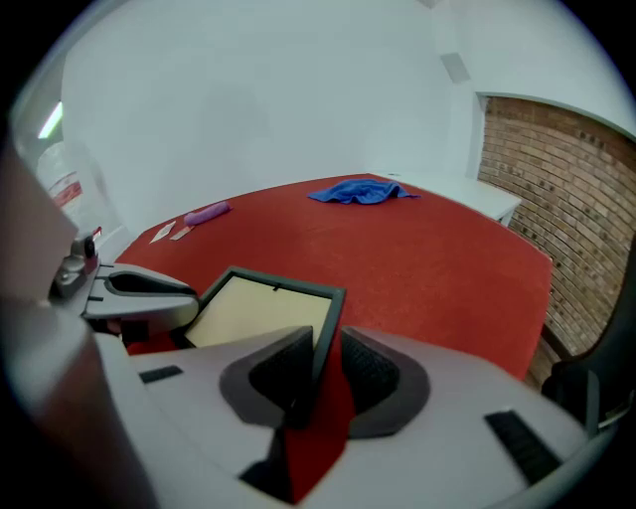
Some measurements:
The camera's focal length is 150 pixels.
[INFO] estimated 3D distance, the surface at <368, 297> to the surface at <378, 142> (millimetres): 829
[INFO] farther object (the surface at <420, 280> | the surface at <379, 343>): surface at <420, 280>
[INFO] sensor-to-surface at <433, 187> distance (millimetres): 473
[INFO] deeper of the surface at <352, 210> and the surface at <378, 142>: surface at <378, 142>
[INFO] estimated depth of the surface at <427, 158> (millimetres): 776
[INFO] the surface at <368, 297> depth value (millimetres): 143
